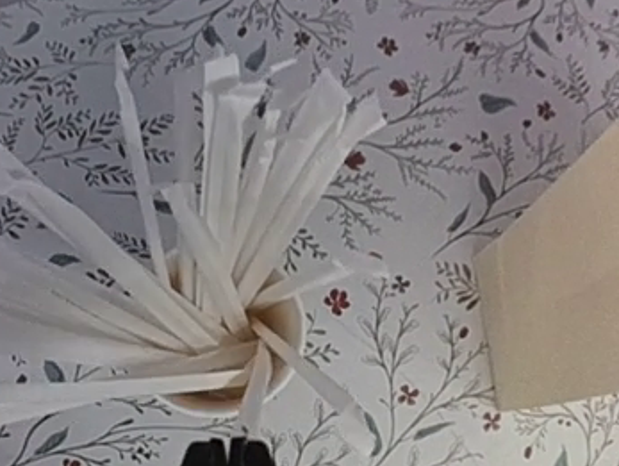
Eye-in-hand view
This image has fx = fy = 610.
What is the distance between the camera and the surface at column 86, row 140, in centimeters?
42.8 cm.

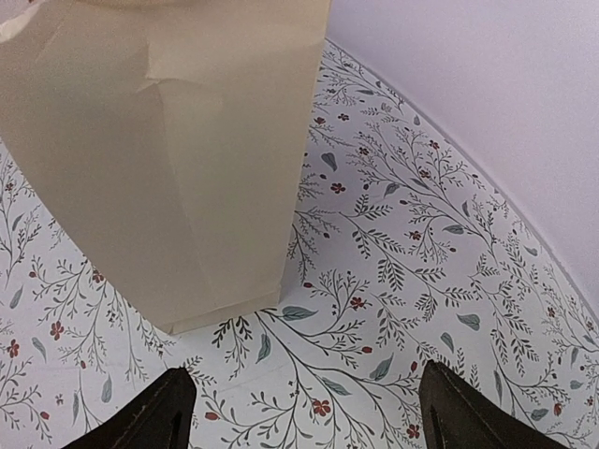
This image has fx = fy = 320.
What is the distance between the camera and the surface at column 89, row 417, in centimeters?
20.3 cm.

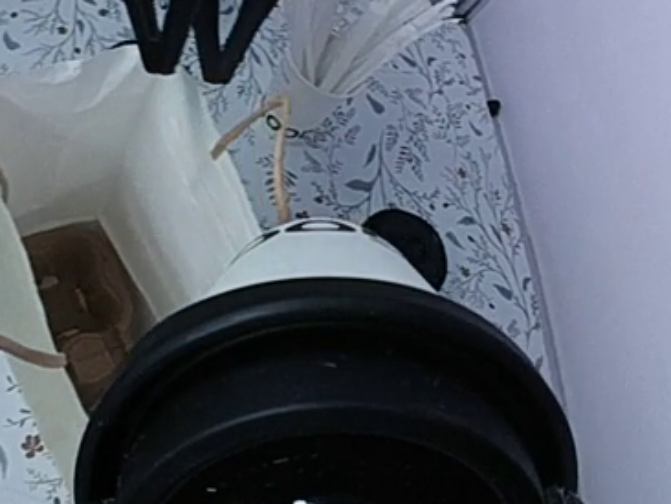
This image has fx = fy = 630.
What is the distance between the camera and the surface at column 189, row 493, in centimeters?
7.7 cm.

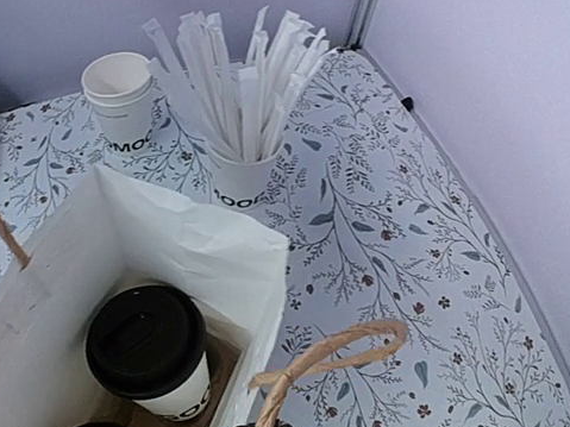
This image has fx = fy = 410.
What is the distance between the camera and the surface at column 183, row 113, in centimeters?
39.7 cm.

